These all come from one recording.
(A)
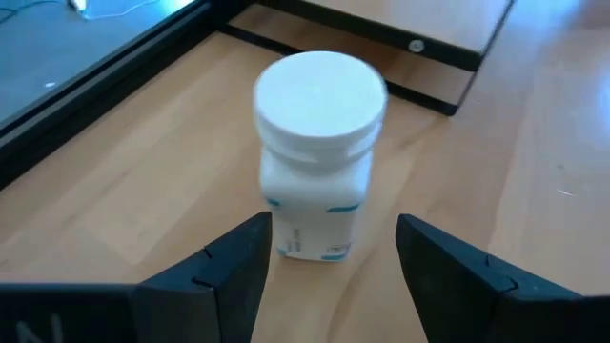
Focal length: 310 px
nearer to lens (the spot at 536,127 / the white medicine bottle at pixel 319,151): The white medicine bottle at pixel 319,151
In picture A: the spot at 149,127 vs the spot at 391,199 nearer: The spot at 391,199
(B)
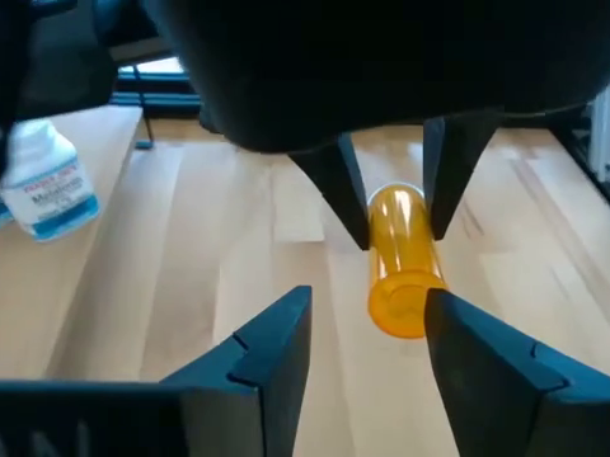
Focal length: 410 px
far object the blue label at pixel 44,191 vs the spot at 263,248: The spot at 263,248
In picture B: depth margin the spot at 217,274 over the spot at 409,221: 211 millimetres
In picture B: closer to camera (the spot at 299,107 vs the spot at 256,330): The spot at 299,107
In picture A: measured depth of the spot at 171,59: 239 millimetres
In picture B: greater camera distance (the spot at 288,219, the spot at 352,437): The spot at 288,219
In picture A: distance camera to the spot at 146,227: 163 millimetres
